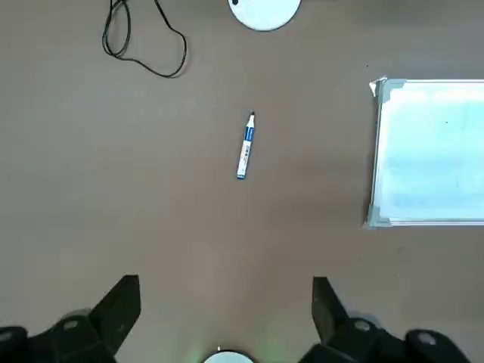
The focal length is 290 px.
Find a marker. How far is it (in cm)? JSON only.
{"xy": [246, 145], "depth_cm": 58.8}
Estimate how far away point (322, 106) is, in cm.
58.2
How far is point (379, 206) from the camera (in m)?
0.608
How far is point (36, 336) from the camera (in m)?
0.100
